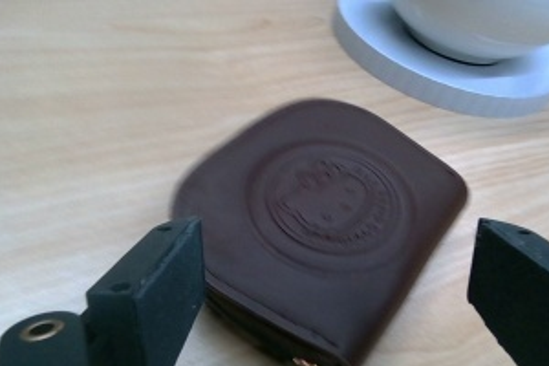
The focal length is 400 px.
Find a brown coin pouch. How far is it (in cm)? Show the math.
Pixel: (324, 202)
Endpoints: (208, 158), (407, 291)
Size in pixels = √((407 − 208)² + (291 − 158)²) = 239 px
Physical size ≈ 8.4 cm
Distance = focal length × physical size ÷ size in pixels = 400 × 8.4 ÷ 239 = 14.1 cm
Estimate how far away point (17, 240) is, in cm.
14.0
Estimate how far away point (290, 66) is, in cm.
24.1
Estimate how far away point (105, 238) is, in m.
0.147
